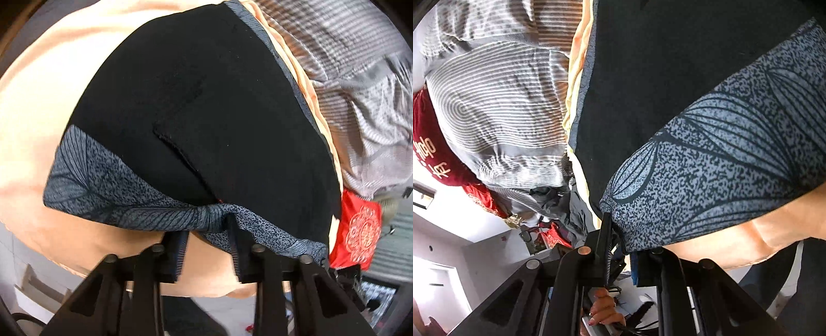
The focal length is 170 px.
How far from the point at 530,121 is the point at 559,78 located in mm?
160

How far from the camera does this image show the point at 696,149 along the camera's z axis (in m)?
0.06

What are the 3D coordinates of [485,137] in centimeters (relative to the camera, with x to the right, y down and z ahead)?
(-47.3, -11.5, 44.9)

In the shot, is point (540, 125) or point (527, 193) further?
point (527, 193)

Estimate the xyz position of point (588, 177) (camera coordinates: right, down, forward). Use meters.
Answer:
(-0.071, 0.022, 0.387)

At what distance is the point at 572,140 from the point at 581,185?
12.9 centimetres

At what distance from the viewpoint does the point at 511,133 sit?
1.551 ft

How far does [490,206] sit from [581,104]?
39.28 inches

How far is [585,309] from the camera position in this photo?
183 millimetres

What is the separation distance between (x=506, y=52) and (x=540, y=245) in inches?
114.53

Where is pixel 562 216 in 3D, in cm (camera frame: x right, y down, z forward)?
(-29.1, 24.5, 79.7)

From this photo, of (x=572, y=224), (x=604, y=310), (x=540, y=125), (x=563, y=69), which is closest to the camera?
(x=604, y=310)

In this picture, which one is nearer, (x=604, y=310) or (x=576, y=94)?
(x=604, y=310)

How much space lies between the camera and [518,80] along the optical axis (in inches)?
12.98

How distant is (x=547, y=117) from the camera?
1.438ft

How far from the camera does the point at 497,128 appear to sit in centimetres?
45.0

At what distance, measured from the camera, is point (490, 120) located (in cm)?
41.4

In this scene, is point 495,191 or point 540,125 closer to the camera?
point 540,125

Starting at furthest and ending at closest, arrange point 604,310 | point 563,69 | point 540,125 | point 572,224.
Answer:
point 572,224 → point 540,125 → point 563,69 → point 604,310

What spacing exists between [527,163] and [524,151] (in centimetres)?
7.4

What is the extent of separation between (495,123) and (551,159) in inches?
9.85

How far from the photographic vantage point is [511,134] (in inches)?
18.89

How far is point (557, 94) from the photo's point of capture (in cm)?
38.3
